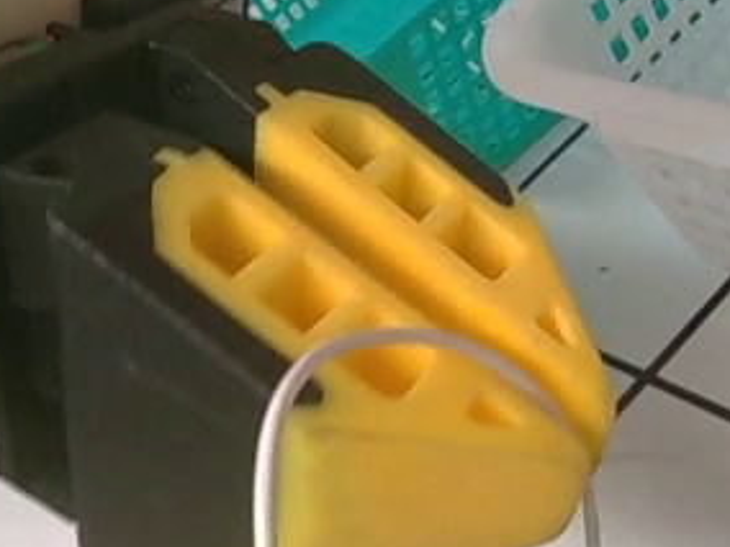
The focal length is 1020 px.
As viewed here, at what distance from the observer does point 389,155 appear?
0.14 meters

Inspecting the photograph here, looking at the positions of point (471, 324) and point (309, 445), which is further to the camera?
point (471, 324)

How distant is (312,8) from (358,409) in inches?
19.26

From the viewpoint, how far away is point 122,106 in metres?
0.14

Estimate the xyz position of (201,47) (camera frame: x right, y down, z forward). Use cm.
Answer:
(-2.3, -3.2, 14.4)

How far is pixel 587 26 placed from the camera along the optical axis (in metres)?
0.31

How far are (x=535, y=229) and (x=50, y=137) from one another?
0.224 ft

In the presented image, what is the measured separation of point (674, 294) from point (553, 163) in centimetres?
9.1

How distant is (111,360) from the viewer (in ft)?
0.39

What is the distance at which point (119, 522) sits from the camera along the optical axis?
0.442 feet

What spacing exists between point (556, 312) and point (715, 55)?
238 mm

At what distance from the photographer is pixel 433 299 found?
0.434 feet

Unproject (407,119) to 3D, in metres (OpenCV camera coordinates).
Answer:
(0.006, -0.023, 0.151)

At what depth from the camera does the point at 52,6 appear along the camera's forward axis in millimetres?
154

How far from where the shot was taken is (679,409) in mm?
312

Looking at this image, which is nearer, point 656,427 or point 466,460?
point 466,460

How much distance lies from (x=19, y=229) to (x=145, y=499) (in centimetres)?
3.8

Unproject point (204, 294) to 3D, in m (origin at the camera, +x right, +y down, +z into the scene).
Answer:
(-0.018, 0.002, 0.113)

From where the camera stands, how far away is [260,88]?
0.14 metres

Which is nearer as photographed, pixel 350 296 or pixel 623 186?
pixel 350 296

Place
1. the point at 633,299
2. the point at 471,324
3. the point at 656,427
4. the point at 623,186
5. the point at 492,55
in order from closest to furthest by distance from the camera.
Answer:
the point at 471,324 → the point at 492,55 → the point at 656,427 → the point at 633,299 → the point at 623,186

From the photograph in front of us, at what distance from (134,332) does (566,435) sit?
0.05 metres

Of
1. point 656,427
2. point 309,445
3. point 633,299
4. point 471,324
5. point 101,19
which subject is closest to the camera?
point 309,445
